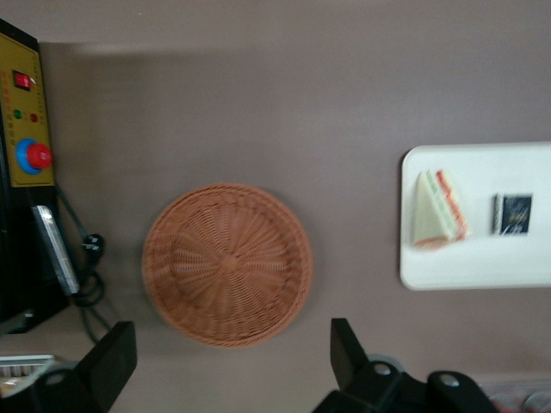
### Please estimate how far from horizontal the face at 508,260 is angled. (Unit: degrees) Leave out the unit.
0

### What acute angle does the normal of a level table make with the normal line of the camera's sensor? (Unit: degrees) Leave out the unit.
6

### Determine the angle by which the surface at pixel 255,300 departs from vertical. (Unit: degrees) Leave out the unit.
89

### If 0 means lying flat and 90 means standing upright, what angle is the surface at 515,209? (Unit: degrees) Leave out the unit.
10

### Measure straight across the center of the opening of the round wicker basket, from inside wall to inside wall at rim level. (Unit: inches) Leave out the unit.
11

